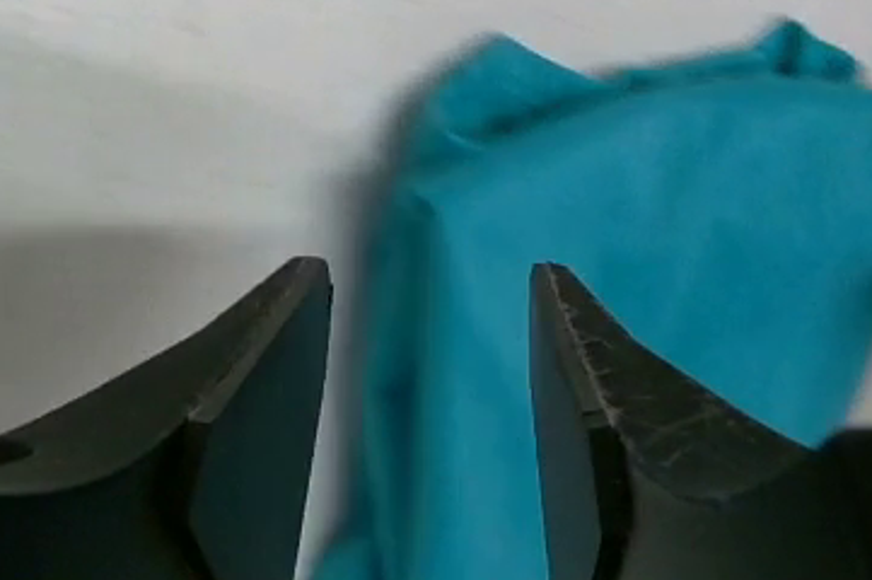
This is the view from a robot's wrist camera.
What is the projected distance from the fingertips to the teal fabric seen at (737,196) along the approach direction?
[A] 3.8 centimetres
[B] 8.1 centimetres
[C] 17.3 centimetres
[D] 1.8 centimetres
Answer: B
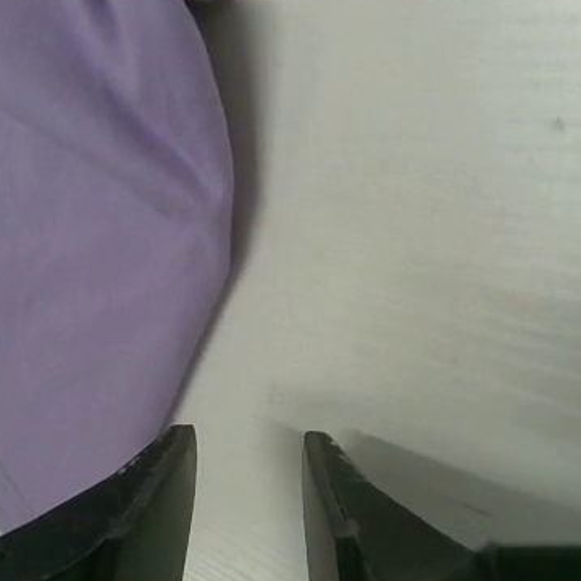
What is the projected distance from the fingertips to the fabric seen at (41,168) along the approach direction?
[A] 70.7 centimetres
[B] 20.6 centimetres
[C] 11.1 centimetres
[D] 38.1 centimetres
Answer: C
